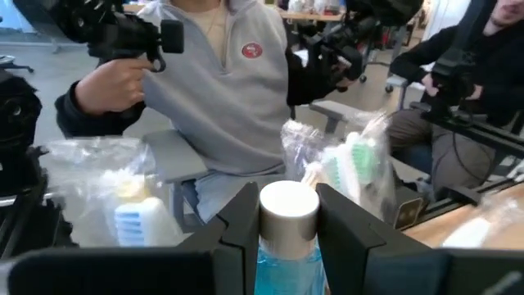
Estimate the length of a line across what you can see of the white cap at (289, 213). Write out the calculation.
Real span ≈ 2.7 cm
Endpoints: (288, 259), (290, 181)
Apparent span = √((290 − 288)² + (259 − 181)²) = 78 px
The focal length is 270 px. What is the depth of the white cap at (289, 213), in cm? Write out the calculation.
Distance from the camera = focal length × real span / apparent span = 270 × 2.7 / 78 = 9.3 cm
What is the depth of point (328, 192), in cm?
9.4
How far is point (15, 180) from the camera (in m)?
0.33
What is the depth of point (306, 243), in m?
0.09
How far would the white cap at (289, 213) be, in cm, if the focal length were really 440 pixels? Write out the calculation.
Distance from the camera = focal length × real span / apparent span = 440 × 2.7 / 78 = 15.2 cm
